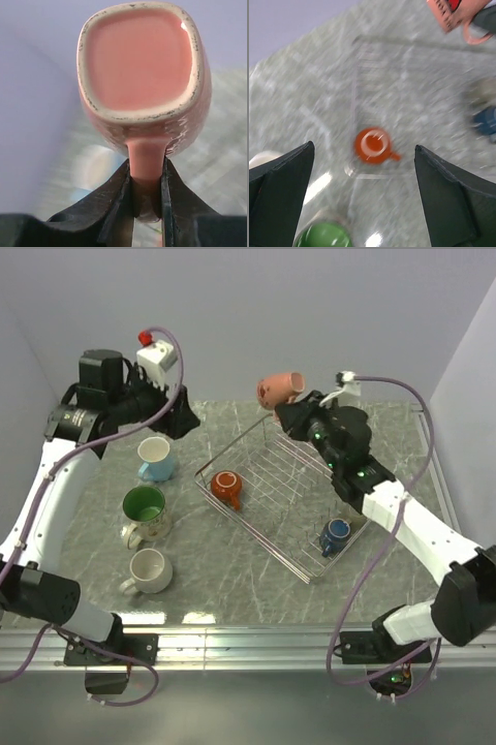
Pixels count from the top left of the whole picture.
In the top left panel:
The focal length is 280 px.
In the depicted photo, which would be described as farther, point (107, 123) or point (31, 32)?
point (31, 32)

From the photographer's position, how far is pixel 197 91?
0.300 ft

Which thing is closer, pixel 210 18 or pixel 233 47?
pixel 210 18

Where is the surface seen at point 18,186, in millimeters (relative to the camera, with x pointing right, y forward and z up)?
(-274, 777, -167)

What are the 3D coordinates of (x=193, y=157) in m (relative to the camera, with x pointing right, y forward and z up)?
(0.133, 0.522, -0.064)

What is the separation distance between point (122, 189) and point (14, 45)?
781 millimetres

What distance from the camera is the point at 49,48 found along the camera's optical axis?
800 mm

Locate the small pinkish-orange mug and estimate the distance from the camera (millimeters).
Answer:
(138, 67), 95 millimeters

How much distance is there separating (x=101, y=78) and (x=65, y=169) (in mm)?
723

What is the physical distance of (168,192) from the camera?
0.313ft

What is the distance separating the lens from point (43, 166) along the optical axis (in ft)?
2.713

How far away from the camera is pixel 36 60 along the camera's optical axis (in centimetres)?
83.1

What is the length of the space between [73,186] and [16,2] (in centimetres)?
44.9

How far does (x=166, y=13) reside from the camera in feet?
0.315

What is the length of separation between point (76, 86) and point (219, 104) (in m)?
0.506

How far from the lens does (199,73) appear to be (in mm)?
91

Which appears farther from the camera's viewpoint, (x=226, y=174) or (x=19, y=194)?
(x=19, y=194)

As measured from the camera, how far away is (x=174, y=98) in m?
0.092
